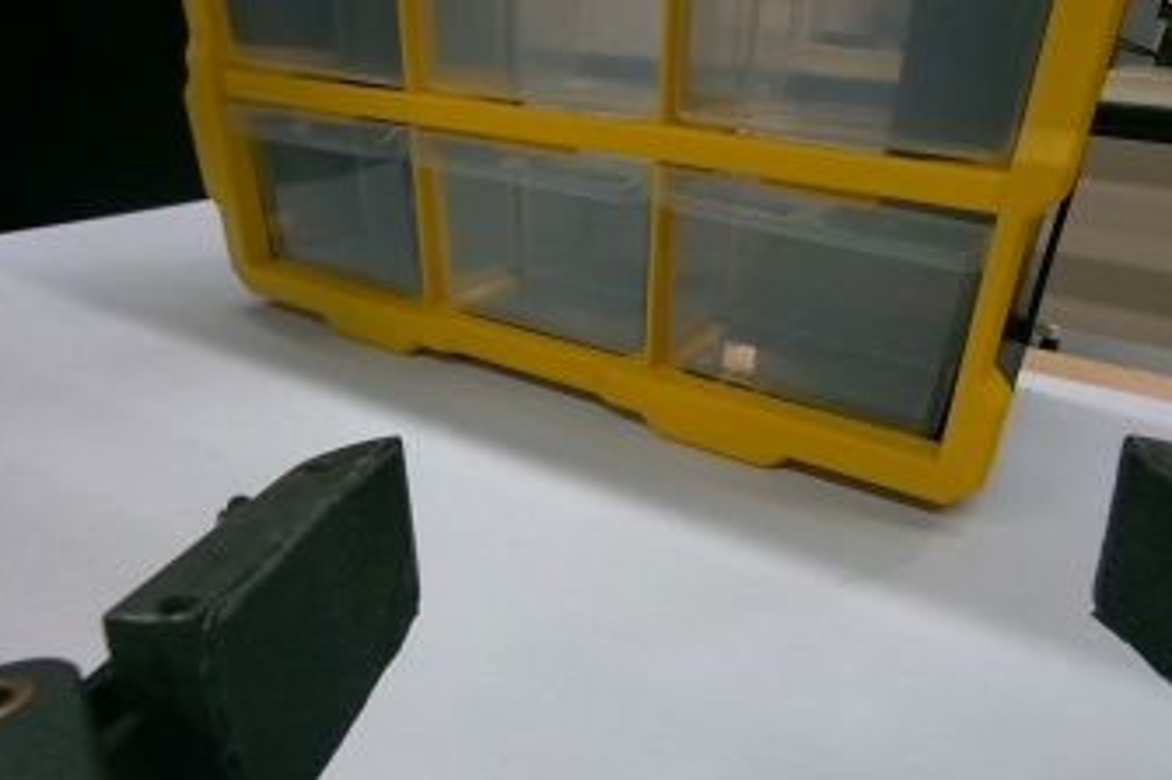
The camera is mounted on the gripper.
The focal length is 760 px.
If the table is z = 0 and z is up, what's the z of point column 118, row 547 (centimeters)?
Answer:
0.0 cm
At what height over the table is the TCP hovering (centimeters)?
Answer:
9.5 cm
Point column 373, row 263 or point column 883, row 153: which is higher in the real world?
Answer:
Point column 883, row 153
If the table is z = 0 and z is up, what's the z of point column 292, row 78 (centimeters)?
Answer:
11.9 cm
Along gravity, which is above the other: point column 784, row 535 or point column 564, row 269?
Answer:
Point column 564, row 269
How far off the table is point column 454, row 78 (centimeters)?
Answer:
12.6 cm
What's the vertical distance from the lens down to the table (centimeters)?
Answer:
15.5 cm
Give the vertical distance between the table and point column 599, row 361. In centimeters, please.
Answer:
2.3 cm
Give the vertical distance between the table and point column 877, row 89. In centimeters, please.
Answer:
13.7 cm
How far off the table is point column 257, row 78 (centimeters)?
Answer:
11.7 cm
